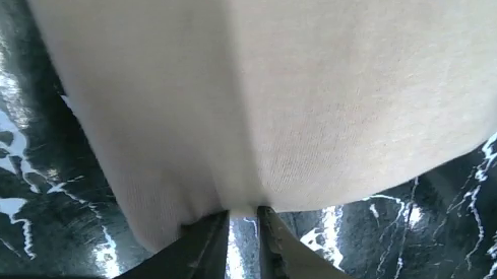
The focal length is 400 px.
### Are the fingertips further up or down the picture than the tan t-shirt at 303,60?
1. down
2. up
1. down

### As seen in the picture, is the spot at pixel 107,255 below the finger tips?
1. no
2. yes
2. yes

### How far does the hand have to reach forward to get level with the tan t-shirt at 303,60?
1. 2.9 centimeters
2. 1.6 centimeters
1. 2.9 centimeters

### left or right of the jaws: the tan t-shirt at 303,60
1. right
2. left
1. right

